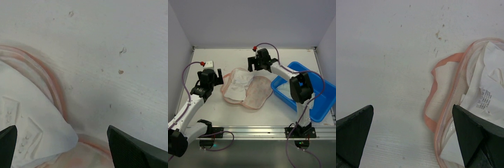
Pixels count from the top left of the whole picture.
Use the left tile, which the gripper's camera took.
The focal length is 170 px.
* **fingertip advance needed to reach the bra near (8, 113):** 56 mm
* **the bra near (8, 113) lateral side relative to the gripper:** left
